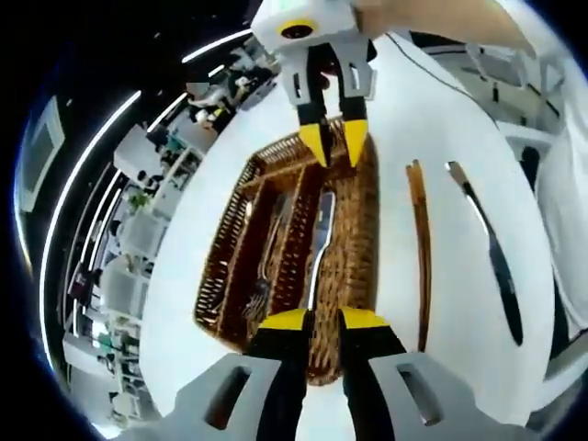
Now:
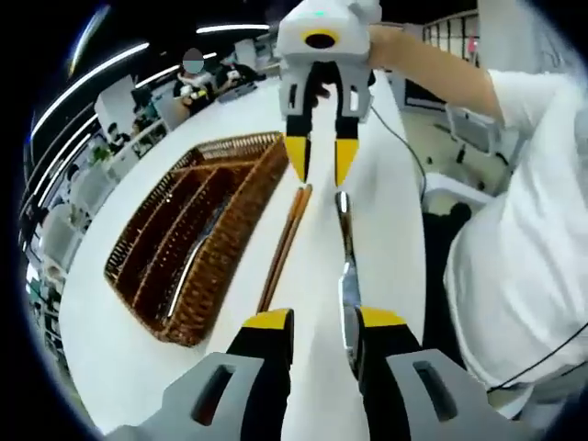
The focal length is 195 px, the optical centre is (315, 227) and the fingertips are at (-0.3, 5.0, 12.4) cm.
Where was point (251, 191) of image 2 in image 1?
[365, 182]
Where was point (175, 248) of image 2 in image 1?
[290, 272]
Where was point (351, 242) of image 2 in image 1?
[482, 211]
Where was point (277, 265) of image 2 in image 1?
[425, 260]
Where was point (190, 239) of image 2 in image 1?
[303, 255]
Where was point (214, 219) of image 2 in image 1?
[326, 224]
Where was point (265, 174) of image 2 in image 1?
[366, 159]
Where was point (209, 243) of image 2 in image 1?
[353, 254]
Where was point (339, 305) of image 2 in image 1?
[494, 281]
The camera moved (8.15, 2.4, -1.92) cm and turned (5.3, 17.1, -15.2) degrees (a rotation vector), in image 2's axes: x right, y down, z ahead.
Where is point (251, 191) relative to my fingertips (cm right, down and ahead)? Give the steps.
In image 1: (365, 182)
Lens distortion: too large to triangulate
Depth ≈ 23.5 cm
Right of the camera ≈ -8.2 cm
Down from the camera ≈ -4.5 cm
Offset = (right, down, depth) - fingertips = (-8.2, -4.5, 23.5) - (-0.3, 5.0, 12.4) = (-7.9, -9.5, 11.1) cm
Would closing now pinch that exact spot? no
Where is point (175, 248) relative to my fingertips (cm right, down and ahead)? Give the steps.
In image 1: (290, 272)
Lens distortion: too large to triangulate
Depth ≈ 20.8 cm
Right of the camera ≈ -18.5 cm
Down from the camera ≈ 2.8 cm
Offset = (right, down, depth) - fingertips = (-18.5, 2.8, 20.8) - (-0.3, 5.0, 12.4) = (-18.2, -2.2, 8.4) cm
Would closing now pinch that exact spot? no
